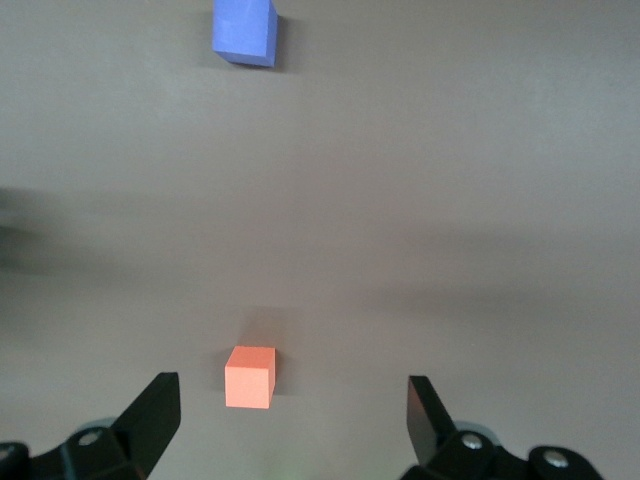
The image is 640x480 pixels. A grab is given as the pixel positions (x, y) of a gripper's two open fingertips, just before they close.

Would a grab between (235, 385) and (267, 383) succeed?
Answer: No

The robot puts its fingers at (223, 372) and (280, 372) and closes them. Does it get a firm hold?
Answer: Yes

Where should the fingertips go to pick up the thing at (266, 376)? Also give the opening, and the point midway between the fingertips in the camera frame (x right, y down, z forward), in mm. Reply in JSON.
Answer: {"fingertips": [[224, 373], [279, 377]], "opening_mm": 81, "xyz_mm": [-103, 195, 564]}

